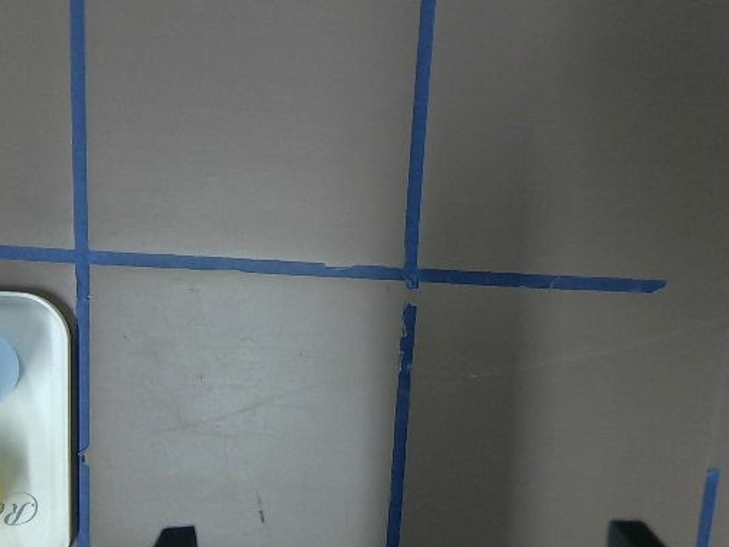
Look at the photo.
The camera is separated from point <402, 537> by 52 centimetres.
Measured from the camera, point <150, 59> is 46 centimetres away.
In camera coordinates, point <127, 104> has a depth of 46 centimetres.
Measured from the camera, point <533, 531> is 52 centimetres away.
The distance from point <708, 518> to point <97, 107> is 54 centimetres.
